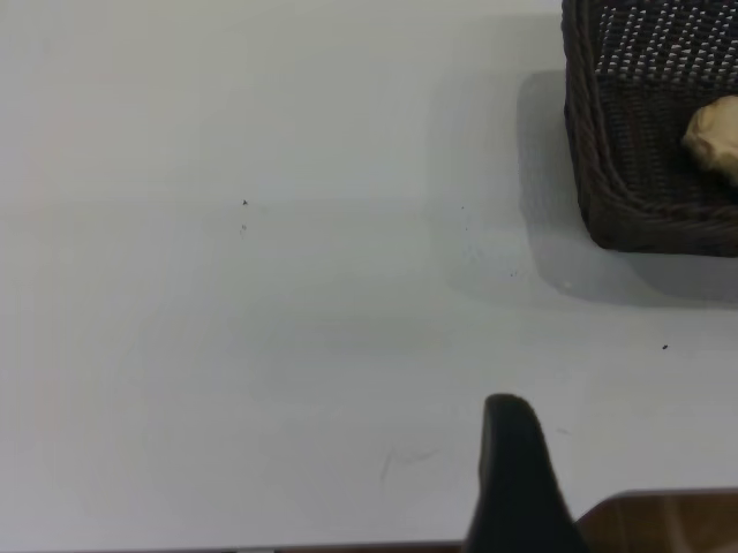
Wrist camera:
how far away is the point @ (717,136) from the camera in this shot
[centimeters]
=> Estimated at 50.1 cm.
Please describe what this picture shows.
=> The picture shows a mostly empty pale tabletop with a dark woven basket holding a pale tan object at the upper right, and a dark gripper finger at the bottom edge.
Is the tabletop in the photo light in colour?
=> Yes, the tabletop is light in colour.
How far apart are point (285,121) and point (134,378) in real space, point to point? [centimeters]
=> The distance is about 23.0 cm.
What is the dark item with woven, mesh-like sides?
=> A basket.
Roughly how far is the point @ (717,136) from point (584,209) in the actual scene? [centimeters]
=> That's roughly 11.0 cm.
